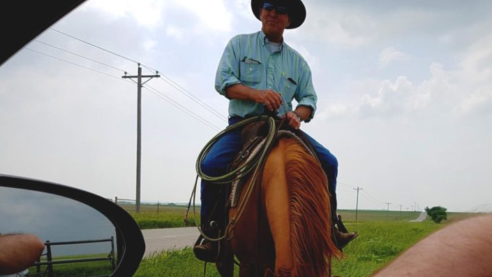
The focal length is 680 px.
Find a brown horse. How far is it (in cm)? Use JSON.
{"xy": [283, 233], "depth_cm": 351.7}
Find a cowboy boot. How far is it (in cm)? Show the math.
Position in the image: (212, 231)
Edge pixels: (204, 261), (221, 190)
Size in pixels = sqrt((221 - 204)^2 + (261 - 190)^2) = 73 px
Actual size: about 46.5 cm
Depth = focal length * actual size / size in pixels = 680 * 46.5 / 73 = 433.2 cm
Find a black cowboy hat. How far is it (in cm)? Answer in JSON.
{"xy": [280, 0], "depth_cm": 452.2}
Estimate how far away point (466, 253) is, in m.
1.779
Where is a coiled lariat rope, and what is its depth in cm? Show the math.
Position in the image: (232, 174)
Edge pixels: (199, 232), (266, 114)
Size in pixels = sqrt((266 - 199)^2 + (232 - 114)^2) = 136 px
Actual size: about 76.9 cm
Depth = focal length * actual size / size in pixels = 680 * 76.9 / 136 = 384.5 cm
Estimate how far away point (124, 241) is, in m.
2.410
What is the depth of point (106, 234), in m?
2.375
